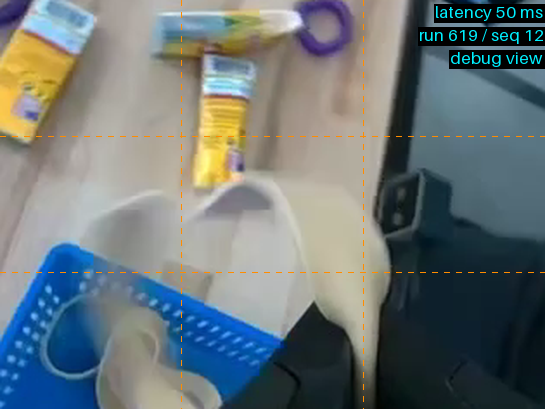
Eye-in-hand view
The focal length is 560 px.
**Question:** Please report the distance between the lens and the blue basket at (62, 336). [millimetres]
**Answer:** ~302 millimetres

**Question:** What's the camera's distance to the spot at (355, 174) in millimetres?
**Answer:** ~406 millimetres

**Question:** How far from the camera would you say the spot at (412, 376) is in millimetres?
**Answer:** ~68 millimetres

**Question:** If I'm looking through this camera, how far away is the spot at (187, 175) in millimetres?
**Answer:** ~360 millimetres

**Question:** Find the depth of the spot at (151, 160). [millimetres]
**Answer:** ~354 millimetres

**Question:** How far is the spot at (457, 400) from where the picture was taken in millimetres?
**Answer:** ~62 millimetres

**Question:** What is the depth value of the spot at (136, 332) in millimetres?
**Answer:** ~287 millimetres

